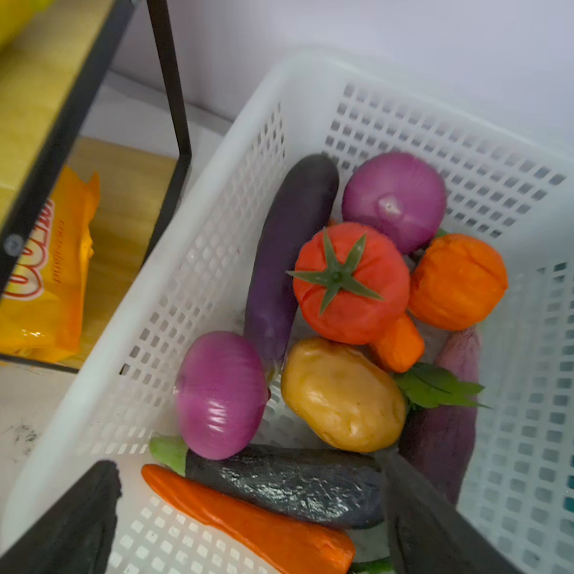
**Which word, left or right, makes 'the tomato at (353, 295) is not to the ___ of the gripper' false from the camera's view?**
Right.

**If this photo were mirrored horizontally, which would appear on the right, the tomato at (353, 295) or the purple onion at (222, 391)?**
The purple onion.

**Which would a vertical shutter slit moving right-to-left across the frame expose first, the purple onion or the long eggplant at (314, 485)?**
The long eggplant.

